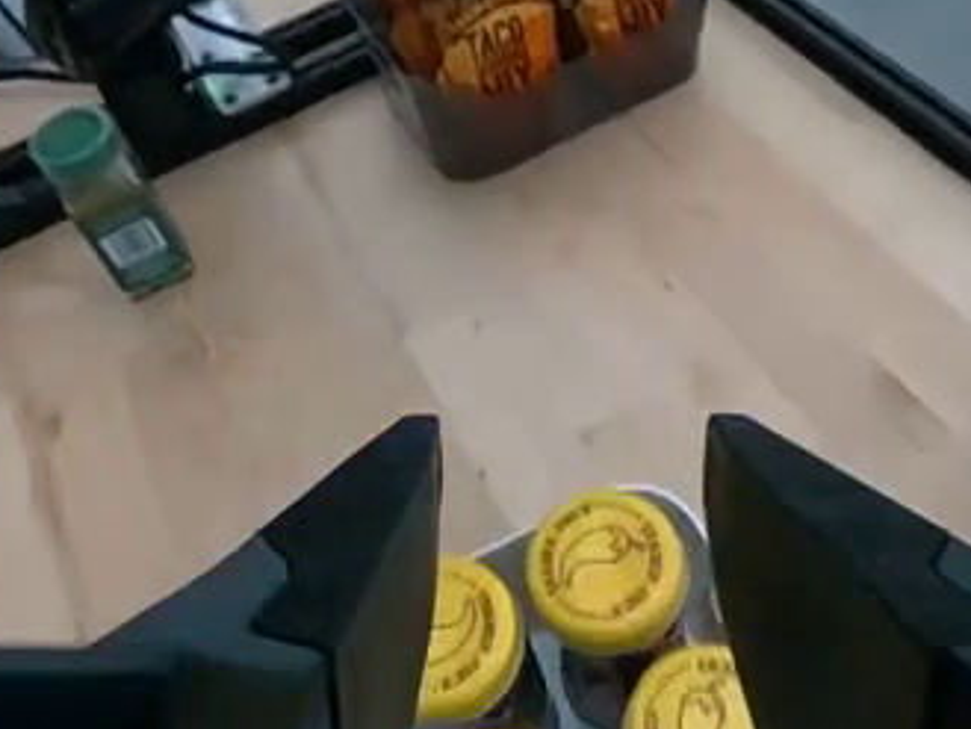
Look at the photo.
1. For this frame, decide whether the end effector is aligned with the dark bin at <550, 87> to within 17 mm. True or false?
False.
